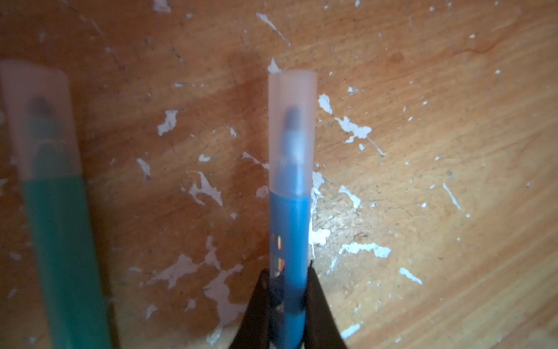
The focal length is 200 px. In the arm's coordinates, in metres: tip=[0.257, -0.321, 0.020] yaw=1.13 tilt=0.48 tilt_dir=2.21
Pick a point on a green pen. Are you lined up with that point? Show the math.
Green pen: at (63, 257)
Spot straight below the gripper: (282, 279)
Error right in the picture: about -0.082 m
Error up in the picture: about 0.022 m
Picture right, in the arm's axes = (cos(yaw), sin(yaw)) = (cos(1.13), sin(1.13)) = (0.427, 0.904)
Picture up, in the arm's axes = (-sin(yaw), cos(yaw)) = (-0.904, 0.427)
Move = error right * picture right + error up * picture up = -0.082 * (0.427, 0.904) + 0.022 * (-0.904, 0.427) = (-0.055, -0.065) m
Goal = tip + move = (0.257, -0.321) + (-0.055, -0.065) = (0.202, -0.386) m
Distance to move = sqrt((-0.055)^2 + (-0.065)^2) = 0.085 m
Lined up (within 0.02 m)? 0.085 >= 0.02, so no
